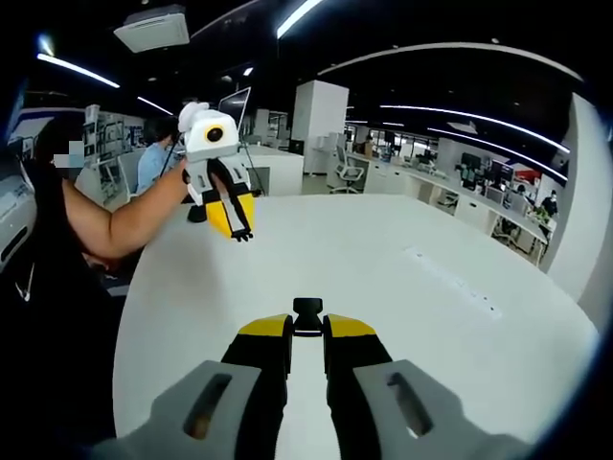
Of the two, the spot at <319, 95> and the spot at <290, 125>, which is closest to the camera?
spot at <319, 95>

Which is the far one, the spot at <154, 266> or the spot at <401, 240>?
spot at <401, 240>

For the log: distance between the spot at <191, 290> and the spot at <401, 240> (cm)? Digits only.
50.3

